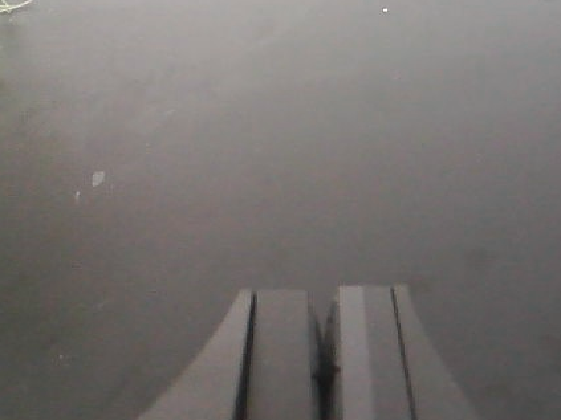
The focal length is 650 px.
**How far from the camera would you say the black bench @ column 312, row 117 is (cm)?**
It's roughly 41.3 centimeters from the lens.

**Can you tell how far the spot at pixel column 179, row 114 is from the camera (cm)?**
Roughly 44.5 centimeters.

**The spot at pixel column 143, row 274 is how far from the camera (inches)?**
It's 12.8 inches away.

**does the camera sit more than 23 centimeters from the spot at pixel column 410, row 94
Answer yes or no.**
Yes

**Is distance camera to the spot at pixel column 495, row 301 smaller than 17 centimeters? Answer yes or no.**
No

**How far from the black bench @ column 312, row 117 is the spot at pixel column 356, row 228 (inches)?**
About 4.5 inches.

